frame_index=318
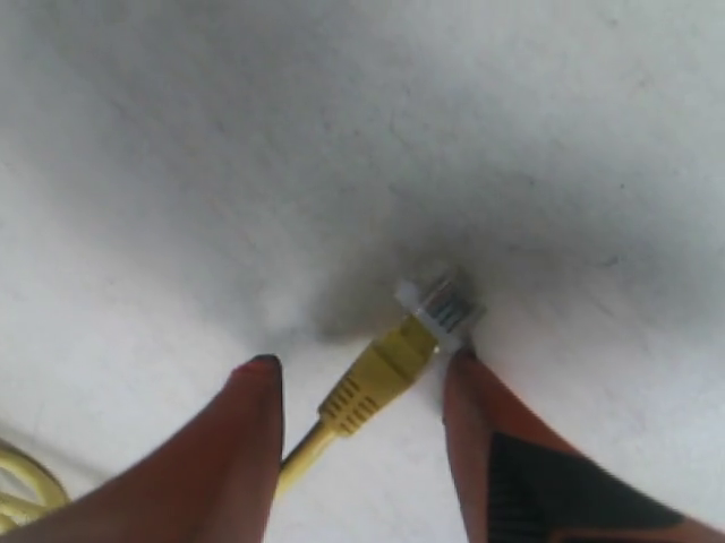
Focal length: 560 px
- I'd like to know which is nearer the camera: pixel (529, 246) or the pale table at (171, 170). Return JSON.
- {"answer": "pixel (529, 246)"}
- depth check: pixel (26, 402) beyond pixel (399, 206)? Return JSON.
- {"answer": true}
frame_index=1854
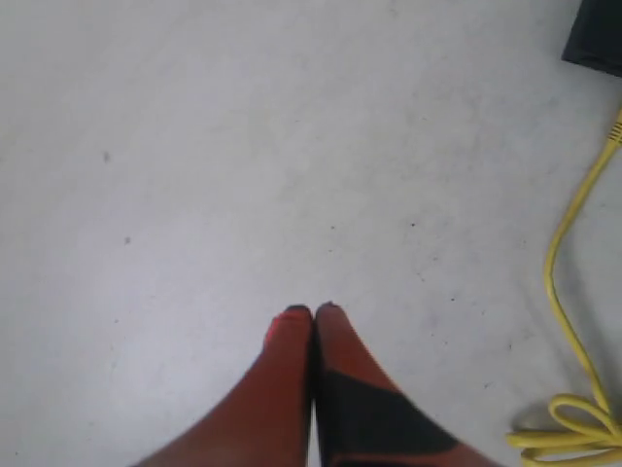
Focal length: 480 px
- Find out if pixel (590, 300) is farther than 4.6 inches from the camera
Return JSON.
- {"answer": true}
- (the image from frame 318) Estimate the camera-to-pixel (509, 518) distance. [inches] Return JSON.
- {"answer_in": 3.1}
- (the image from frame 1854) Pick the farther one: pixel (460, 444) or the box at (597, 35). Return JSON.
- {"answer": "box at (597, 35)"}
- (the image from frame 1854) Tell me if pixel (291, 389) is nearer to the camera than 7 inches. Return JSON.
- {"answer": true}
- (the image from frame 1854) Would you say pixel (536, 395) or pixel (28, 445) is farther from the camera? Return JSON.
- {"answer": "pixel (28, 445)"}
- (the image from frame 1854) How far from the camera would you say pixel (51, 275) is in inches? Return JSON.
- {"answer_in": 12.6}
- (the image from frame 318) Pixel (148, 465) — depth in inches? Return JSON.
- {"answer_in": 3.0}
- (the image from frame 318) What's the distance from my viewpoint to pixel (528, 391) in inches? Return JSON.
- {"answer_in": 4.7}
